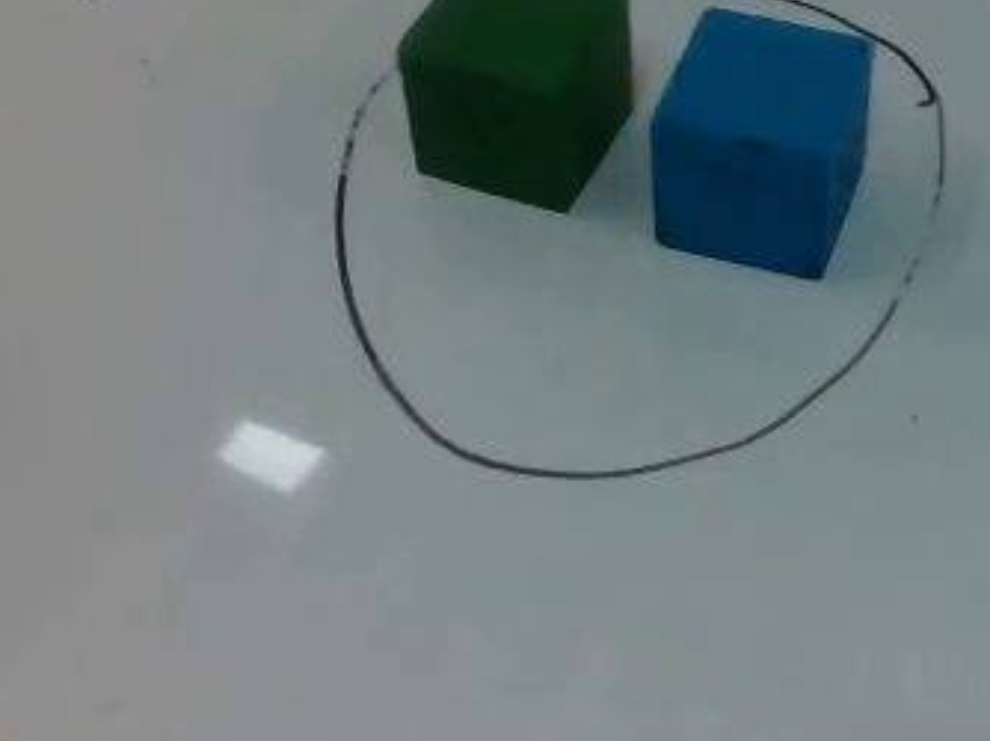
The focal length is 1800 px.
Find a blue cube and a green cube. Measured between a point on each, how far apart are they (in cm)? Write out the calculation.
Blue cube: pixel (760, 131), depth: about 46.7 cm
Green cube: pixel (514, 60), depth: about 48.6 cm
Difference in the image plane: about 6.9 cm
Depth difference = 48.6 - 46.7 = 1.9 cm
Total distance = sqrt(difference in the image plane^2 + depth difference^2) = sqrt(6.9^2 + 1.9^2) = 7.2 cm
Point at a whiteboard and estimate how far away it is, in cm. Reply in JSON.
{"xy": [917, 698], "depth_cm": 41.6}
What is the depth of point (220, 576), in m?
0.43
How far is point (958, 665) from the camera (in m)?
0.42
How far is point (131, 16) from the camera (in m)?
0.57
